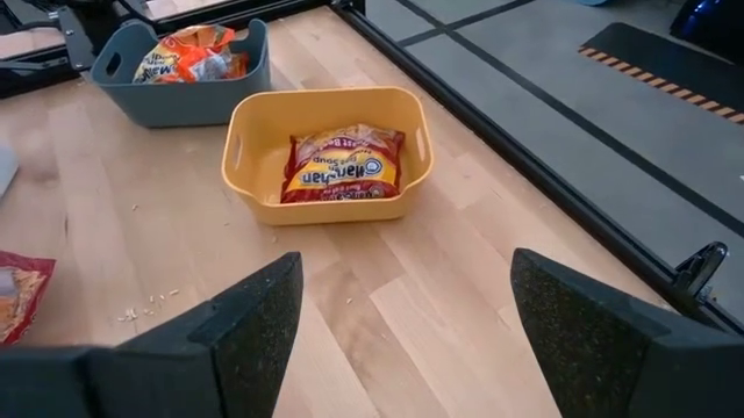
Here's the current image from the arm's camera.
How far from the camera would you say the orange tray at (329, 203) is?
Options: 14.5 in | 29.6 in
14.5 in
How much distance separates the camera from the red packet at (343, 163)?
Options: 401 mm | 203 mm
401 mm
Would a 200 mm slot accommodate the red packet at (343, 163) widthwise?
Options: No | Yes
Yes
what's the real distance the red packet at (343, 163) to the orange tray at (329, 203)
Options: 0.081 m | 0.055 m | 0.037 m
0.055 m
